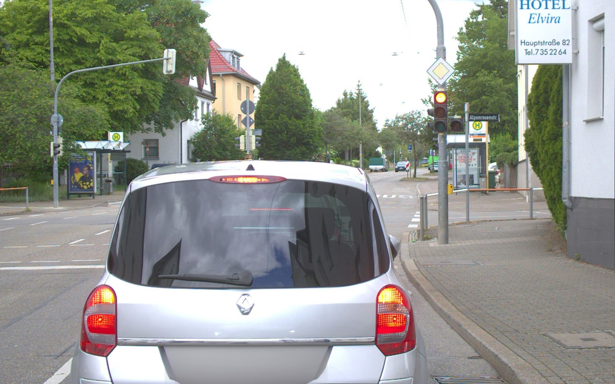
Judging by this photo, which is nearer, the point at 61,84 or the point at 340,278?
the point at 340,278

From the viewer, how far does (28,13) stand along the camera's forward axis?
64.9 meters

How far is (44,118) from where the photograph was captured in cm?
4869

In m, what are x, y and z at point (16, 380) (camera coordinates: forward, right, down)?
(8.06, -2.12, 1.40)

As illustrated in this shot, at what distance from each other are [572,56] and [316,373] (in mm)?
12174

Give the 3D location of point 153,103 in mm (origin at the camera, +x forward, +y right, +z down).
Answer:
(66913, -9263, -5142)

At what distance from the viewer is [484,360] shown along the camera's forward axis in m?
8.93

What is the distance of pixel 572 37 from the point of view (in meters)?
16.0

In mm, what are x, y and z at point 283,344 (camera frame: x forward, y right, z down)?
(4749, -94, 674)

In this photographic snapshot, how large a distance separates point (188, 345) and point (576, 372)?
4.02 m

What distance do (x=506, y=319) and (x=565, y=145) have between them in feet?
22.9

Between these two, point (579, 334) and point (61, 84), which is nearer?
point (579, 334)

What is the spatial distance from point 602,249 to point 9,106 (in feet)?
129

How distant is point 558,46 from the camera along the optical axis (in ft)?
52.3

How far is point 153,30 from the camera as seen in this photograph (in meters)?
62.9

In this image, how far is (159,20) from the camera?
67.3 metres

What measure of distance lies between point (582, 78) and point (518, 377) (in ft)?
30.7

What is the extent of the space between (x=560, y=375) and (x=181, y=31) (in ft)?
204

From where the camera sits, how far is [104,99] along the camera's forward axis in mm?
62125

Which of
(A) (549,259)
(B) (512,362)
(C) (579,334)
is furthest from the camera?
(A) (549,259)

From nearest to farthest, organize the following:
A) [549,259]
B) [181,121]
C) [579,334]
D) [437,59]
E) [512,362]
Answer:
[512,362], [579,334], [549,259], [437,59], [181,121]

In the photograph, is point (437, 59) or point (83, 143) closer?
point (437, 59)

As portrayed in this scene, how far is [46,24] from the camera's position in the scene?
2473 inches
